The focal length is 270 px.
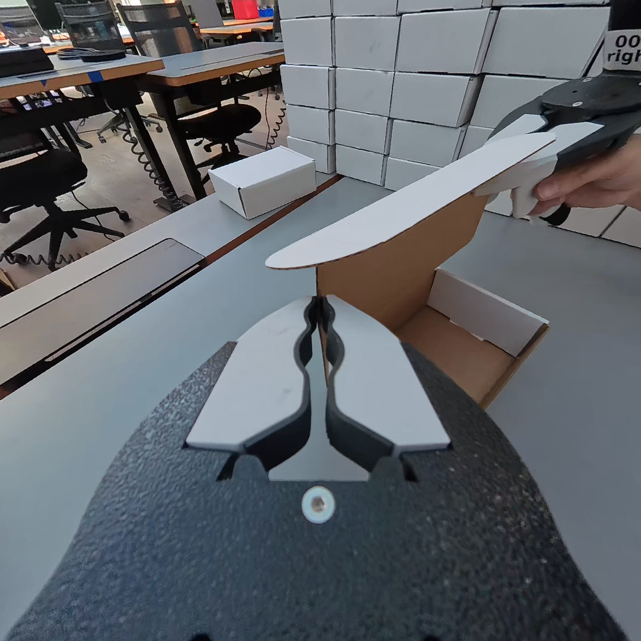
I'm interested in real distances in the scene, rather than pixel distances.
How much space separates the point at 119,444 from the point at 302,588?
0.855 ft

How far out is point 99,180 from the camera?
235.7cm

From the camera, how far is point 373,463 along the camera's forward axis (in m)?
0.07

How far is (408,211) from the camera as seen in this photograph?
0.13 m

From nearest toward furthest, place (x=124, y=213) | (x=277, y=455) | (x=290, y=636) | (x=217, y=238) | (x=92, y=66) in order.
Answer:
(x=290, y=636), (x=277, y=455), (x=217, y=238), (x=92, y=66), (x=124, y=213)

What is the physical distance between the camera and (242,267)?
0.38 m

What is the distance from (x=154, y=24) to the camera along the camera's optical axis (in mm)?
1688

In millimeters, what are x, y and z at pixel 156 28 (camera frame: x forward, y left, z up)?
(1701, 1036, 1847)

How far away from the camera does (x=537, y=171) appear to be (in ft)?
0.67

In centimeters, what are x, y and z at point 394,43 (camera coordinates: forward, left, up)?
(36.5, -10.0, 37.6)

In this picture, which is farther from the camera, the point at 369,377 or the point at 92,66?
the point at 92,66

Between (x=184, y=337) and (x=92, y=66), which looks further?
(x=92, y=66)

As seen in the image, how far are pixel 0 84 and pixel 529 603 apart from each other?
1691 millimetres

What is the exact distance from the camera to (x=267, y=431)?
0.215ft

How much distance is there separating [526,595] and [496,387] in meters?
0.23

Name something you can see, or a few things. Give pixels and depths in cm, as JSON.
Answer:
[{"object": "grey worktop", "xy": [138, 365], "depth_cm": 27.9}, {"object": "closed white box", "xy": [263, 179], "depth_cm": 43.4}, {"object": "lid", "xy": [398, 278], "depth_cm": 20.6}]

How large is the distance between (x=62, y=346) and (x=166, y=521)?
0.36 metres

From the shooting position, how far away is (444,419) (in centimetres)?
6.8
